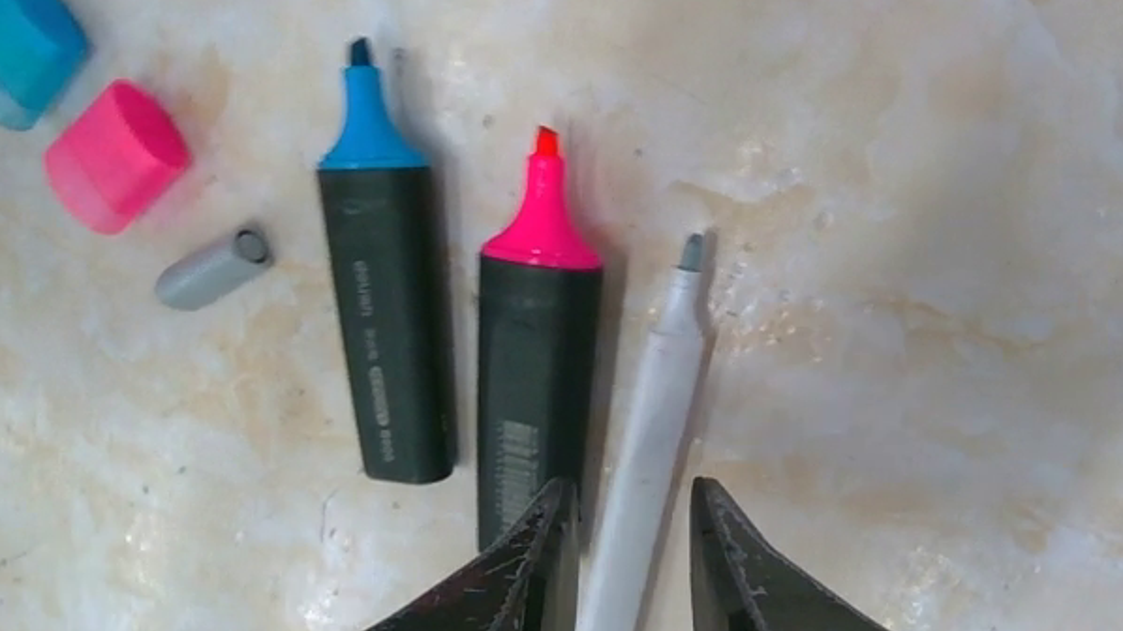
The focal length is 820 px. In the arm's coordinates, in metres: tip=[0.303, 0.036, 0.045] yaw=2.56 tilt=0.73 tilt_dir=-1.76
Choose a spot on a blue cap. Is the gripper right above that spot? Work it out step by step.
Blue cap: at (17, 49)
Spot straight below the gripper: (675, 457)
Error right in the picture ≈ -0.169 m
Error up in the picture ≈ 0.090 m
Picture right, in the arm's axes = (cos(yaw), sin(yaw)) = (cos(2.56), sin(2.56)) = (-0.836, 0.549)
Picture up, in the arm's axes = (-sin(yaw), cos(yaw)) = (-0.549, -0.836)
Move = error right × picture right + error up × picture up = -0.169 × (-0.836, 0.549) + 0.090 × (-0.549, -0.836) = (0.092, -0.168) m
Goal = tip + move = (0.303, 0.036) + (0.092, -0.168) = (0.395, -0.132) m
Distance to move = √(0.092² + (-0.168)²) = 0.192 m
Lined up (within 0.02 m)? 0.192 ≥ 0.02, so no
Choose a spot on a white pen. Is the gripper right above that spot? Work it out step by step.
White pen: at (671, 357)
Spot straight below the gripper: (675, 457)
Error right in the picture ≈ 0.000 m
Error up in the picture ≈ 0.022 m
Picture right, in the arm's axes = (cos(yaw), sin(yaw)) = (cos(2.56), sin(2.56)) = (-0.836, 0.549)
Picture up, in the arm's axes = (-sin(yaw), cos(yaw)) = (-0.549, -0.836)
Move = error right × picture right + error up × picture up = 0.000 × (-0.836, 0.549) + 0.022 × (-0.549, -0.836) = (-0.012, -0.018) m
Goal = tip + move = (0.303, 0.036) + (-0.012, -0.018) = (0.291, 0.018) m
Distance to move = √((-0.012)² + (-0.018)²) = 0.022 m
Lined up (within 0.02 m)? 0.022 ≥ 0.02, so no
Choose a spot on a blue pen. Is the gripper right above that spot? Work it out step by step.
Blue pen: at (378, 188)
Spot straight below the gripper: (675, 457)
Error right in the picture ≈ -0.064 m
Error up in the picture ≈ 0.055 m
Picture right, in the arm's axes = (cos(yaw), sin(yaw)) = (cos(2.56), sin(2.56)) = (-0.836, 0.549)
Picture up, in the arm's axes = (-sin(yaw), cos(yaw)) = (-0.549, -0.836)
Move = error right × picture right + error up × picture up = -0.064 × (-0.836, 0.549) + 0.055 × (-0.549, -0.836) = (0.023, -0.081) m
Goal = tip + move = (0.303, 0.036) + (0.023, -0.081) = (0.326, -0.045) m
Distance to move = √(0.023² + (-0.081)²) = 0.084 m
Lined up (within 0.02 m)? 0.084 ≥ 0.02, so no
